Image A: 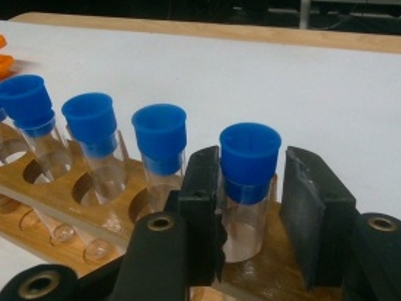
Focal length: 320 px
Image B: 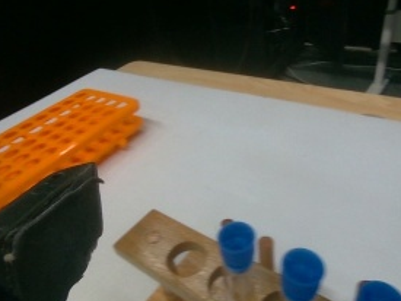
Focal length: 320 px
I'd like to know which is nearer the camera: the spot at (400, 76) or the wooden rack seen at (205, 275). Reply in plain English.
The wooden rack seen at (205, 275), it seems.
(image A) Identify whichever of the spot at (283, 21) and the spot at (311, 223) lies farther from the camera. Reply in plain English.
The spot at (283, 21) sits farther back.
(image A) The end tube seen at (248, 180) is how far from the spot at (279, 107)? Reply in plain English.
Straight line: 23.6 centimetres.
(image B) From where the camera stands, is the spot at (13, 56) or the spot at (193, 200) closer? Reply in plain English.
Going with the spot at (193, 200).
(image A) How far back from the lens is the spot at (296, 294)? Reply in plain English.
It's 7.5 centimetres away.
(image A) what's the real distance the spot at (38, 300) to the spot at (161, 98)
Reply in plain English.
Roughly 29.7 centimetres in a straight line.
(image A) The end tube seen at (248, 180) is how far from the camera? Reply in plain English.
About 7.7 centimetres from the camera.
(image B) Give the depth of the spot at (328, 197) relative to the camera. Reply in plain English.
It's 30.2 centimetres away.
